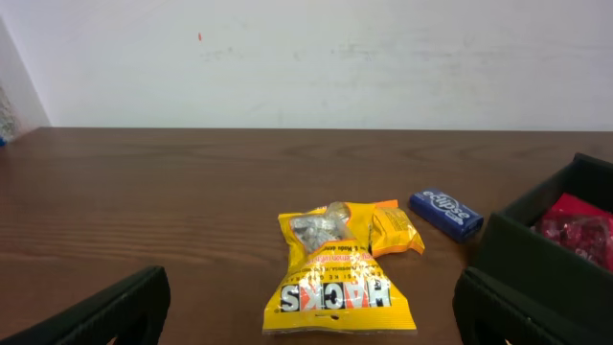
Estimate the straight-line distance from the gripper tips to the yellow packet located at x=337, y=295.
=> around 16.3 cm
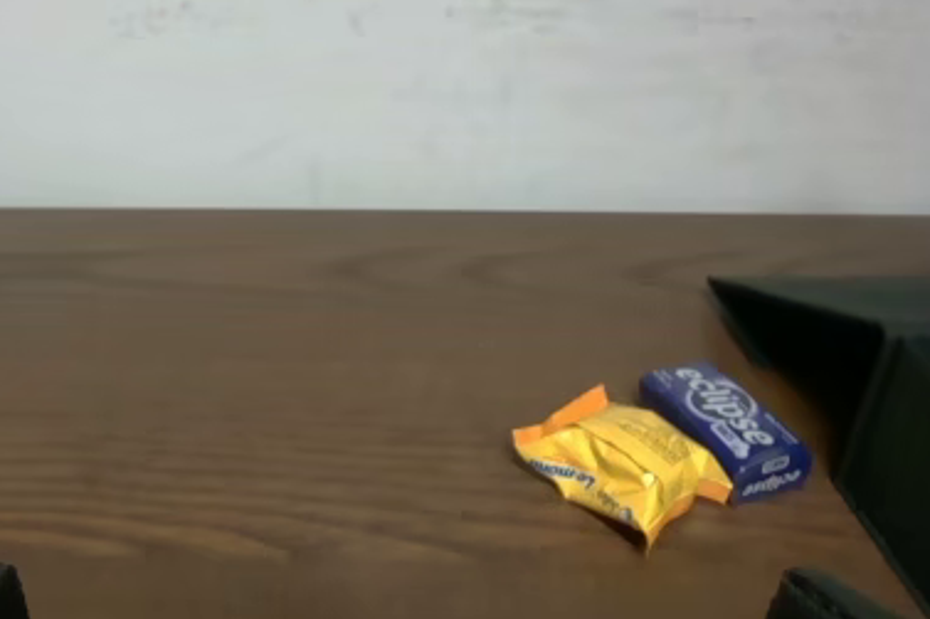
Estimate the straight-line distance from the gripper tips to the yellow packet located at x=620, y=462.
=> around 25.4 cm
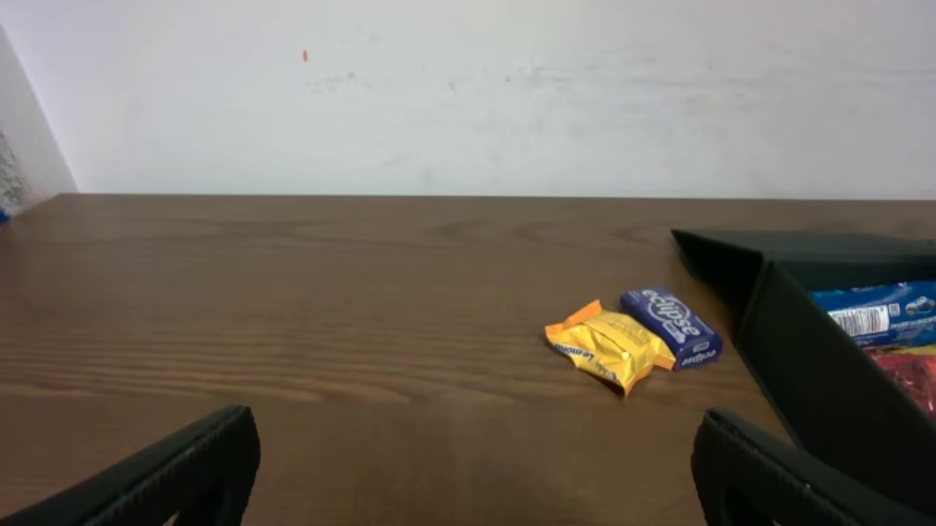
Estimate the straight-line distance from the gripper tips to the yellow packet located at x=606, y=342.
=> around 25.6 cm
